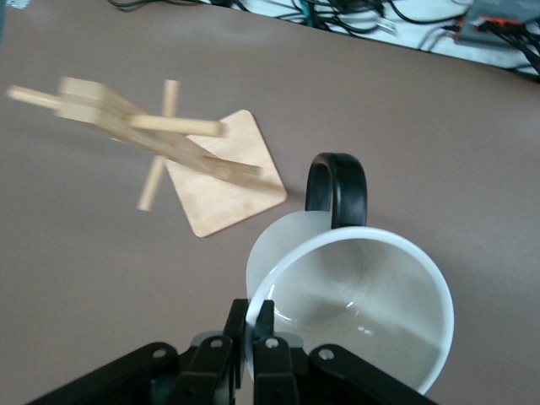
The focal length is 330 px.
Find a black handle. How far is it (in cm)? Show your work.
Position in the image: (336, 179)
Edges: (336, 153), (336, 227)
Size in the image = 227 - 153 = 74 px
Real size ≈ 3.4 cm
Distance = focal length · real size / size in the image = 330 · 3.4 / 74 = 15.2 cm
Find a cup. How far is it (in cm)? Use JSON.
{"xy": [349, 284], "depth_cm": 21.0}
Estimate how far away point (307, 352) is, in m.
0.20
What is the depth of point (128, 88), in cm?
55.5
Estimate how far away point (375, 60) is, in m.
0.51
